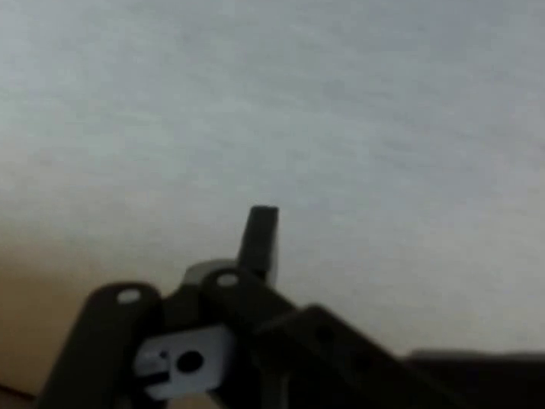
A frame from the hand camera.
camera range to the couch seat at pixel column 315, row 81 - 0.27 m
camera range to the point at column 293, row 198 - 0.30 m
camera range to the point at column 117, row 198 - 0.32 m
